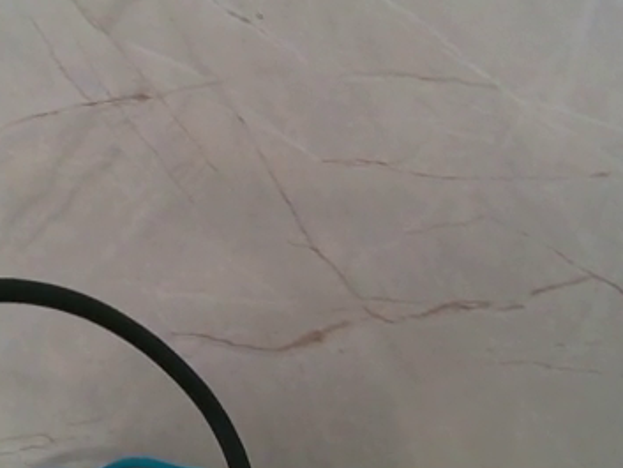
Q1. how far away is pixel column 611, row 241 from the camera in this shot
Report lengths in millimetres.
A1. Depth: 119 mm.

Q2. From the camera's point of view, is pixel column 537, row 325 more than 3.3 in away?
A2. Yes.

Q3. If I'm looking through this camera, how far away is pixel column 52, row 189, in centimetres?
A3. 12.1 cm.

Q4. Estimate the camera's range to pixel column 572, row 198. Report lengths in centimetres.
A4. 12.1 cm or so.

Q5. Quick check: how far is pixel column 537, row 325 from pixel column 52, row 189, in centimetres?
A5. Around 8.5 cm.

